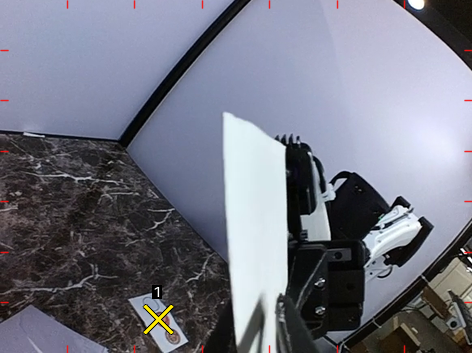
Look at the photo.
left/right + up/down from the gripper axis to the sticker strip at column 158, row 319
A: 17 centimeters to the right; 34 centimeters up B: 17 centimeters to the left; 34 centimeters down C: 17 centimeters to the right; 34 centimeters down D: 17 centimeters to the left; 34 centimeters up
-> B
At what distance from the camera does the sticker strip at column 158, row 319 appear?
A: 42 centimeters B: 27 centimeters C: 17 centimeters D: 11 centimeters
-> A
